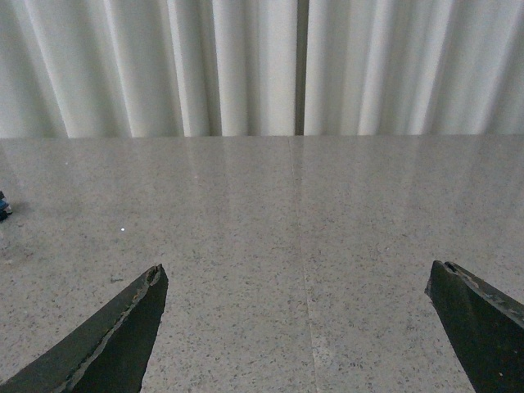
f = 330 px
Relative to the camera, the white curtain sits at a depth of 65.4 cm.
